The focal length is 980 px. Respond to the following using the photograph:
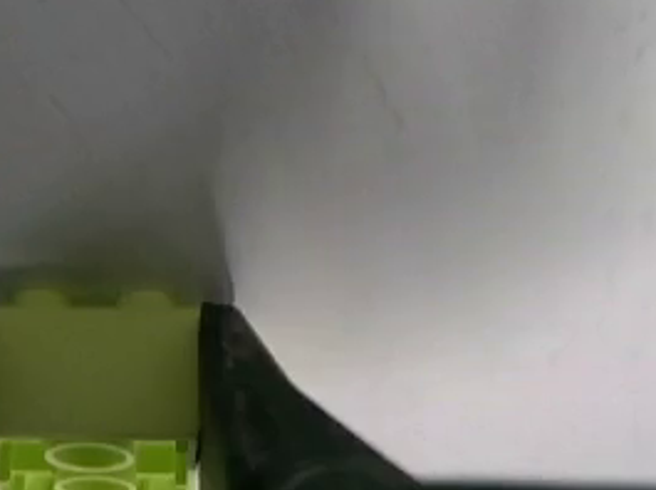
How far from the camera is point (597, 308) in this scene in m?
0.159

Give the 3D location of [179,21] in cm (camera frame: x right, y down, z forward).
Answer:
(-1.4, -2.2, 9.3)

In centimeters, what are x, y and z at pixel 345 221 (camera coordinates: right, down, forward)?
(0.2, -0.3, 13.0)

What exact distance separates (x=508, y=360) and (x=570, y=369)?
0.013 m

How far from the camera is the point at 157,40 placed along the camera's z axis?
0.095 meters

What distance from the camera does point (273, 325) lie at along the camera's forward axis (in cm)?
15.6

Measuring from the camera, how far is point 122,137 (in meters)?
0.108

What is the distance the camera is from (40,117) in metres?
0.103

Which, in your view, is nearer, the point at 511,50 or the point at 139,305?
the point at 511,50

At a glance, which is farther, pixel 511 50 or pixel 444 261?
pixel 444 261

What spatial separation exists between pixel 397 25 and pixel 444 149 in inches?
0.91

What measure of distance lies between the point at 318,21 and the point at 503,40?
19 mm

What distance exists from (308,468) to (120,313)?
5.7 cm

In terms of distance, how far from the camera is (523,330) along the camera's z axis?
16.5 cm

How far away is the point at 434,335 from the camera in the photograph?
0.538ft

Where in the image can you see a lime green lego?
[85,397]

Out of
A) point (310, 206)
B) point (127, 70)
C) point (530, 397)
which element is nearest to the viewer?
point (127, 70)

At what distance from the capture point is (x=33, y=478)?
0.480 feet
